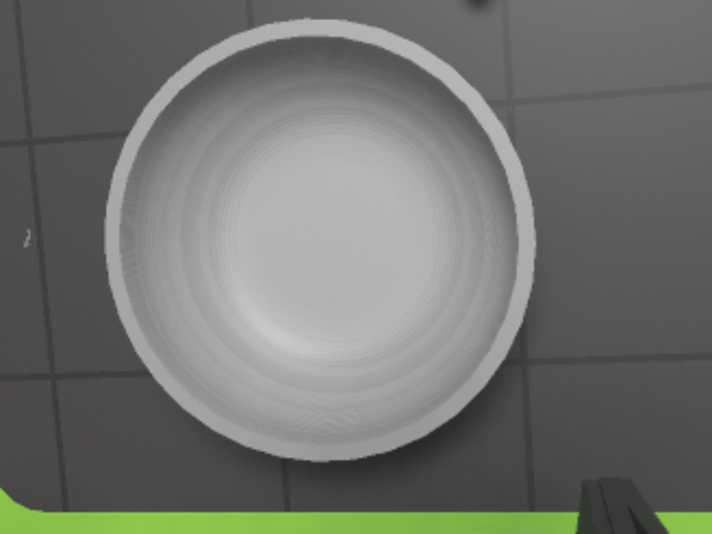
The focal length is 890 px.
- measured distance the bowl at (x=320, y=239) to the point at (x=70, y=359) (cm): 6.7
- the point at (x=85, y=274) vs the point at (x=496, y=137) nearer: point at (x=496, y=137)
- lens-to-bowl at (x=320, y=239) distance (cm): 18.8
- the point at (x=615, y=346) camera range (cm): 18.2
